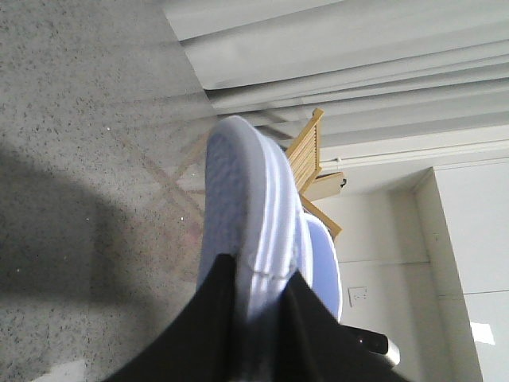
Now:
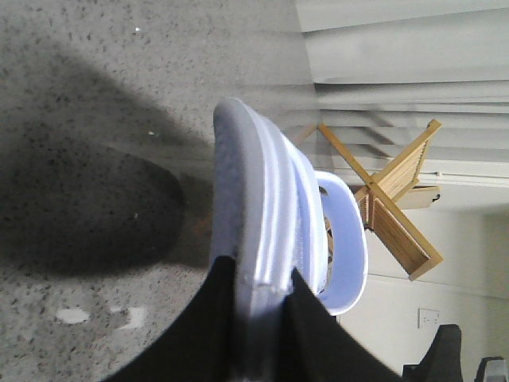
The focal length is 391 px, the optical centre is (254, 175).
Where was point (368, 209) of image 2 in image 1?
hidden
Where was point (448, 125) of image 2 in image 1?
[332, 113]
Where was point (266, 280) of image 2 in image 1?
moved
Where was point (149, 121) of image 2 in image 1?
out of view
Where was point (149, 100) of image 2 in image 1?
out of view
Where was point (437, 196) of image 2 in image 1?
[344, 181]
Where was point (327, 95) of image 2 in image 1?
[220, 100]
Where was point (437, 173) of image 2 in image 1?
[336, 160]
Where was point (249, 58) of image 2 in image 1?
[113, 62]
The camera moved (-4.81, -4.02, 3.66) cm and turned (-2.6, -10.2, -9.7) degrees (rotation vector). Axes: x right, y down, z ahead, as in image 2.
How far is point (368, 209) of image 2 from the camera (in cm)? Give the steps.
Same point in image 1: hidden, so can't triangulate
Depth ≈ 100.9 cm
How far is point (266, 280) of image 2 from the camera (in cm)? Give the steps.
Same point in image 1: it moved, so can't triangulate
Depth ≈ 8.9 cm
